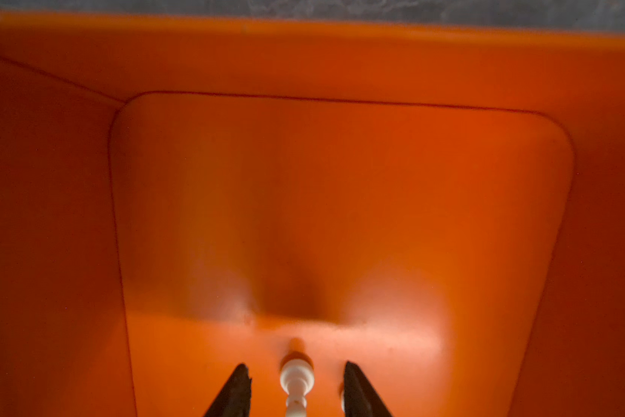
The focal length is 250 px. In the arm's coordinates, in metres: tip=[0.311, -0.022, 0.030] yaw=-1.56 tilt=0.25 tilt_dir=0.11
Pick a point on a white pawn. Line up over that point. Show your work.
White pawn: pixel (297, 373)
Going straight down, the gripper lands at: (297, 338)
Offset right in the picture ≈ 0.001 m
Offset up in the picture ≈ -0.012 m
Picture right, in the arm's axes = (cos(yaw), sin(yaw)) = (cos(-1.56), sin(-1.56)) = (0.011, -1.000)
Picture up, in the arm's axes = (-sin(yaw), cos(yaw)) = (1.000, 0.011)
Move = offset right * picture right + offset up * picture up = 0.001 * (0.011, -1.000) + (-0.012) * (1.000, 0.011) = (-0.012, -0.001) m
Goal = tip + move = (0.311, -0.022) + (-0.012, -0.001) = (0.299, -0.023) m
Distance to move = sqrt((-0.012)^2 + (-0.001)^2) = 0.012 m
Lined up to begin with (within 0.02 m)? 0.012 < 0.02, so yes
